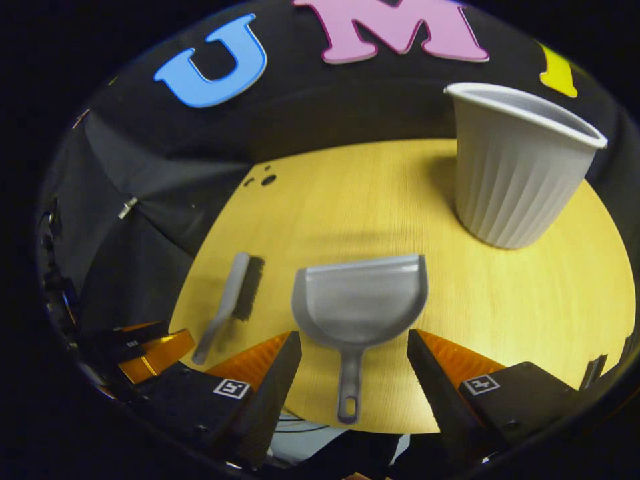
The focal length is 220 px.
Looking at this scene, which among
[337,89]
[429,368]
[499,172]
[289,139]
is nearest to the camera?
[429,368]

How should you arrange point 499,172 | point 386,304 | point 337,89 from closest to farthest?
point 499,172 < point 386,304 < point 337,89

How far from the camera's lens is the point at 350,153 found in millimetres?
560

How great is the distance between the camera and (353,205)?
0.427m

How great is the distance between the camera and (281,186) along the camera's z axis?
57.5cm

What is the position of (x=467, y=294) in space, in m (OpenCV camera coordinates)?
(0.199, 0.085, 0.232)

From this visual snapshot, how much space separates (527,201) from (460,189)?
0.119 meters

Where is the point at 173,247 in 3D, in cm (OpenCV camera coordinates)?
(-66.7, 3.0, 79.7)

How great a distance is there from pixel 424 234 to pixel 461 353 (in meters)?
0.267

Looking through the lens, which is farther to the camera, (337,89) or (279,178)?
(279,178)

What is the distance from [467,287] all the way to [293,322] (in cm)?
27.3

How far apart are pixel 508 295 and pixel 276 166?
0.728 m

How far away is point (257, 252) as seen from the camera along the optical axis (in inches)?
17.57

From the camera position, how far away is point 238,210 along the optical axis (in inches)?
23.17

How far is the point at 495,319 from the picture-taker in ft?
0.625

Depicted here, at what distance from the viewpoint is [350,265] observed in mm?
317

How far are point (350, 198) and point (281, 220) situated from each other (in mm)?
164

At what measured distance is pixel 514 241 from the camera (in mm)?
208

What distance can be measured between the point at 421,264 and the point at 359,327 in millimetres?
133

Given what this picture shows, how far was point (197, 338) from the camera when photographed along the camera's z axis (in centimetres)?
36.7

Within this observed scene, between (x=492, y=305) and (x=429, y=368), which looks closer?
(x=429, y=368)

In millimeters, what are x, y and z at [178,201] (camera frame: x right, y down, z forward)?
(-587, -178, 719)
